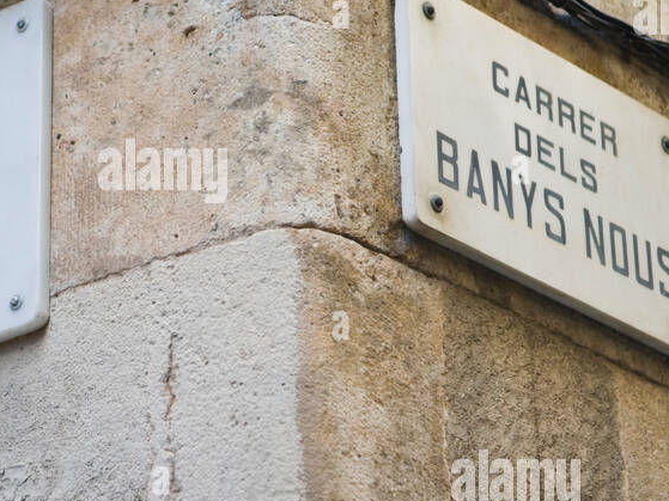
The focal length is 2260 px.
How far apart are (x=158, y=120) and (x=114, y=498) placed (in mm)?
552

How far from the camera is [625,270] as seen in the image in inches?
138

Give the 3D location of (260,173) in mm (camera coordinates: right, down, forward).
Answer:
(-102, -105, 3104)

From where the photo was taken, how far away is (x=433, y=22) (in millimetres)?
3348

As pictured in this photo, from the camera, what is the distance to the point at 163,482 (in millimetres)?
3012

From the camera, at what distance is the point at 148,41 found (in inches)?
130

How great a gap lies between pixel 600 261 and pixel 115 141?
766 mm

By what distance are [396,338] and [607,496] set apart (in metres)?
0.46

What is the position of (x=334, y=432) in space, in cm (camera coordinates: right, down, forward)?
(0, 24, 295)

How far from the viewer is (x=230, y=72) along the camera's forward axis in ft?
10.4

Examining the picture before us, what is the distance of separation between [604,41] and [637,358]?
1.78ft

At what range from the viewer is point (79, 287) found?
3207 millimetres

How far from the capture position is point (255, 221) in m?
3.08

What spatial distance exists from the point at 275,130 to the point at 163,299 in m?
0.28

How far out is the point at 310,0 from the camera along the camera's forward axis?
10.6 feet

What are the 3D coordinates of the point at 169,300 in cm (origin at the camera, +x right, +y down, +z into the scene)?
(-23, 7, 311)

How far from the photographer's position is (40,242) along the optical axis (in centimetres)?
324

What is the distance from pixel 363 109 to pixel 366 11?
0.16 meters
